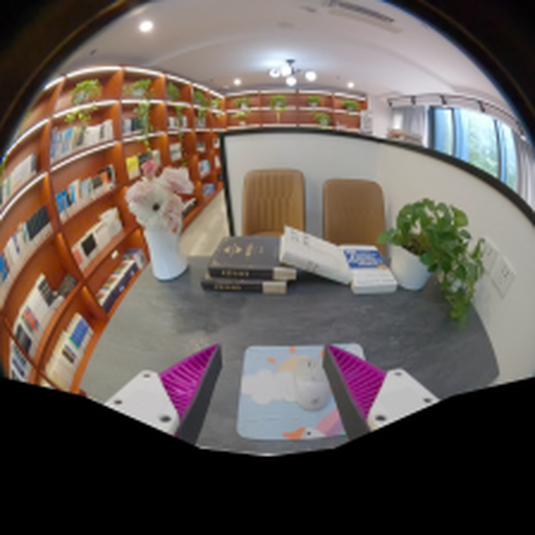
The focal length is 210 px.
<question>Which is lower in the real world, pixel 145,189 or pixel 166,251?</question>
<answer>It's pixel 166,251.</answer>
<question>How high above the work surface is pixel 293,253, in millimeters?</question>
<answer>Its height is 102 millimetres.</answer>
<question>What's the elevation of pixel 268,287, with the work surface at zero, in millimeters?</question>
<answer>It's 19 millimetres up.</answer>
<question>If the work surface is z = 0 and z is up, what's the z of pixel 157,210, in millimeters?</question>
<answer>It's 240 millimetres up.</answer>
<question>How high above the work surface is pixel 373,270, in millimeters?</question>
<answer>Its height is 29 millimetres.</answer>
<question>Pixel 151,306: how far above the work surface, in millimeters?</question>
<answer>Its height is 0 millimetres.</answer>
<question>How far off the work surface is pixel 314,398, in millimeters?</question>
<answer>Its height is 30 millimetres.</answer>
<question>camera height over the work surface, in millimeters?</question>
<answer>The camera is at 393 millimetres.</answer>
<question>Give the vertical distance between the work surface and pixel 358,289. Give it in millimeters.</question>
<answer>It's 16 millimetres up.</answer>
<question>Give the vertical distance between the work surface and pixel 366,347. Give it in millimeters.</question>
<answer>Its height is 0 millimetres.</answer>
